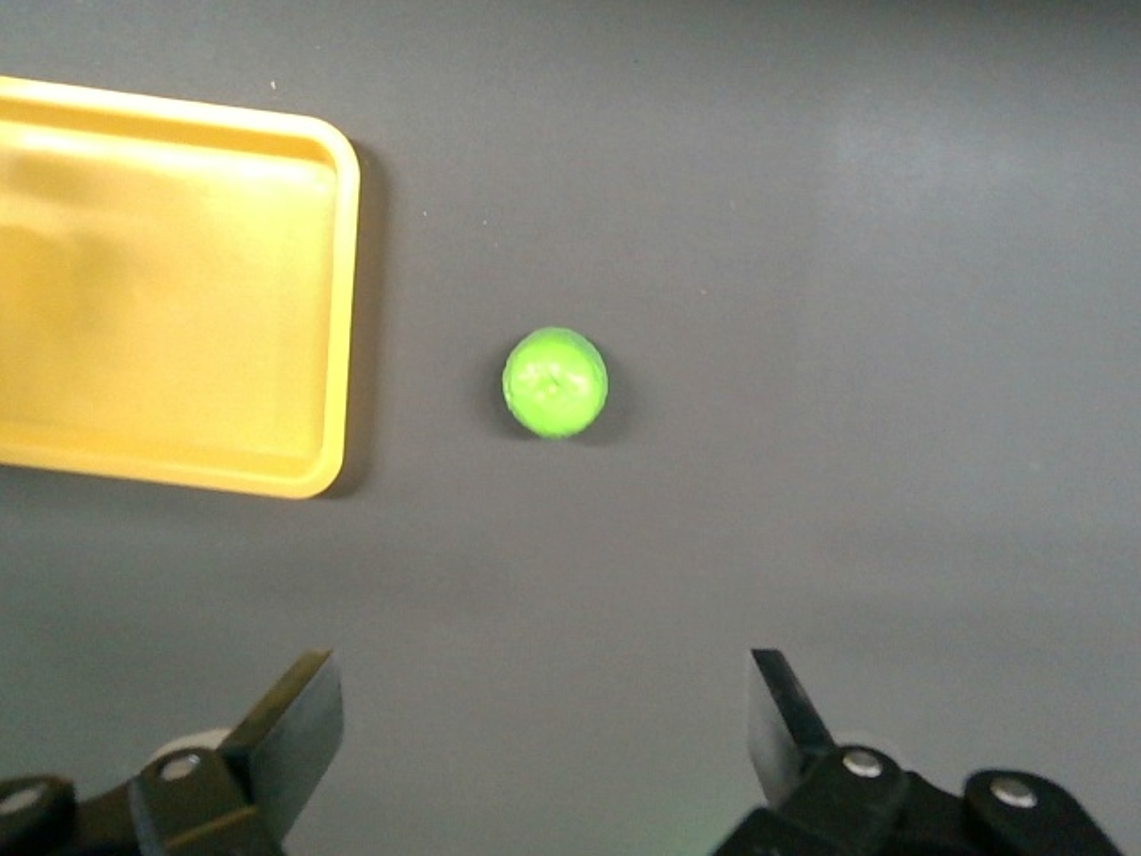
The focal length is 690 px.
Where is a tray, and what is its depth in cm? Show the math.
Location: (180, 232)
Edges: (158, 480), (181, 102)
Size in pixels = sqrt((181 - 158)^2 + (480 - 102)^2) = 379 px
Physical size: about 26.7 cm
Depth = focal length * physical size / size in pixels = 690 * 26.7 / 379 = 48.6 cm
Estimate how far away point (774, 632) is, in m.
0.558
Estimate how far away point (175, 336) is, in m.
0.513
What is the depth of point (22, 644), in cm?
56.3
